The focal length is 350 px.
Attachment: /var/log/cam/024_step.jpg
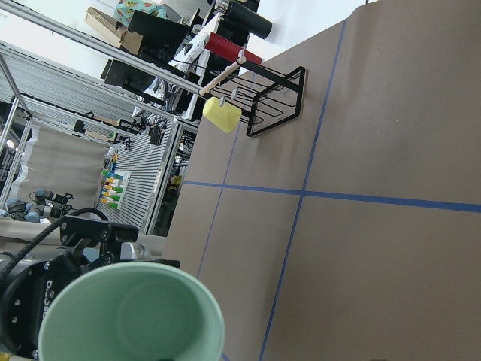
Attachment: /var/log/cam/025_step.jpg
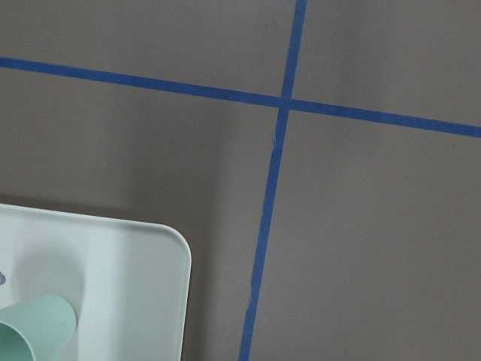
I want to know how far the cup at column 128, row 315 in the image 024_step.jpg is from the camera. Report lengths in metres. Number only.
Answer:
0.219
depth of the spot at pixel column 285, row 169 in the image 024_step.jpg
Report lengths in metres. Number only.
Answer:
0.803
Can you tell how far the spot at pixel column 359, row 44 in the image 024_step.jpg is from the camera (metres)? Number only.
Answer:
0.698
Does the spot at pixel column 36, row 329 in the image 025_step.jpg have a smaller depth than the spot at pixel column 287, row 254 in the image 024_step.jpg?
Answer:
yes
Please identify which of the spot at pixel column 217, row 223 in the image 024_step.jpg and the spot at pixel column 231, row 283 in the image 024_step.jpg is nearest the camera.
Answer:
spot at pixel column 231, row 283 in the image 024_step.jpg
